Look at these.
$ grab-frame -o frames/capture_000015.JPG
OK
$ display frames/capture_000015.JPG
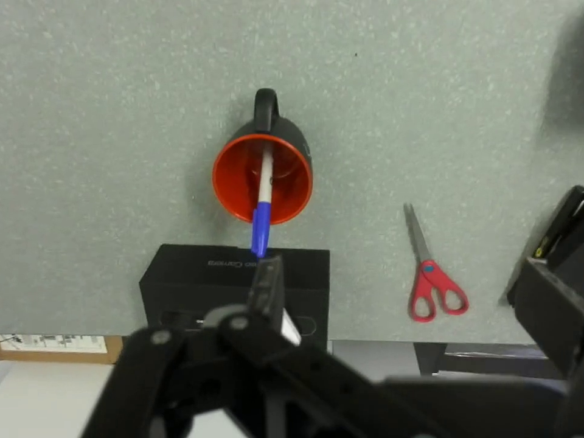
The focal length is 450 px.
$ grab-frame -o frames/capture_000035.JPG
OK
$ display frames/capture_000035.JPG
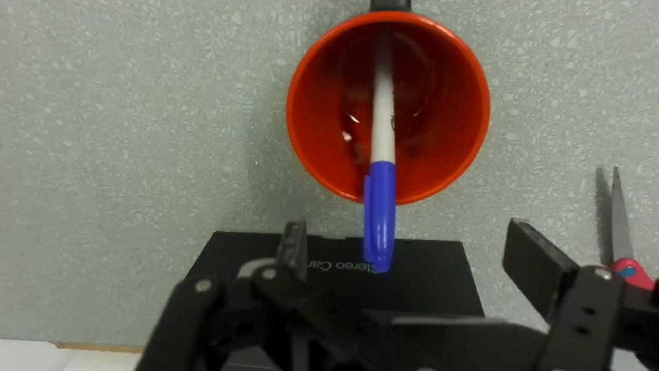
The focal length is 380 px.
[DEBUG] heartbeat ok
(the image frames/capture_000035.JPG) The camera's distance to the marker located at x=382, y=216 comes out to seventeen centimetres.
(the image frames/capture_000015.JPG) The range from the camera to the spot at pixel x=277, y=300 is fourteen centimetres.
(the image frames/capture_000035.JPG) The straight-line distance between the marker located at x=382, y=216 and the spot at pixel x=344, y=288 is ten centimetres.
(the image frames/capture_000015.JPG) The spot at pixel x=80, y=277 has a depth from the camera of fifty-eight centimetres.
